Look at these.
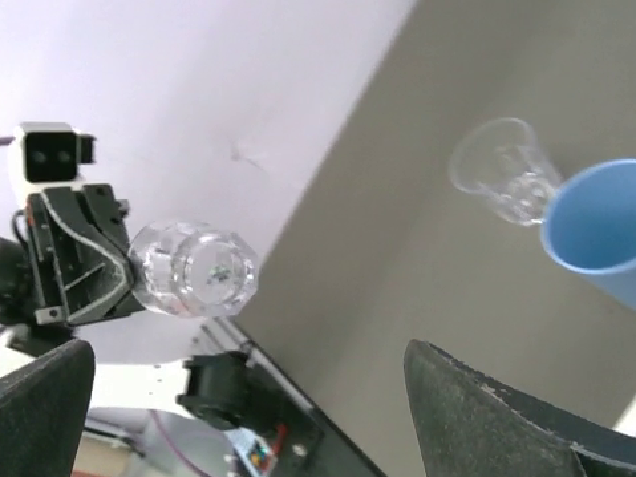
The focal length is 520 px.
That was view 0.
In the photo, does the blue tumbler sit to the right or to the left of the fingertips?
right

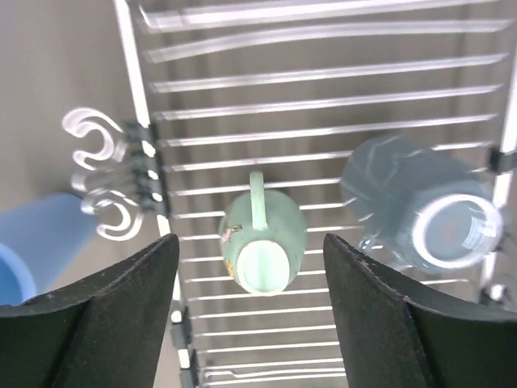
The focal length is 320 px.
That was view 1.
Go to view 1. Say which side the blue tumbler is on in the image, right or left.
left

